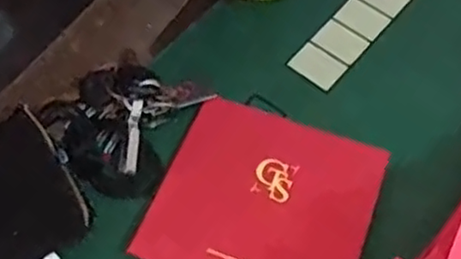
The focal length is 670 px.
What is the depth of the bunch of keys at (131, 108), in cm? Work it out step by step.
Endpoints: (152, 70), (79, 181)
Actual span: about 9.5 cm
Apparent span = sqrt((152 - 79)^2 + (181 - 70)^2) = 133 px
Depth = focal length * actual span / apparent span = 670 * 9.5 / 133 = 47.9 cm
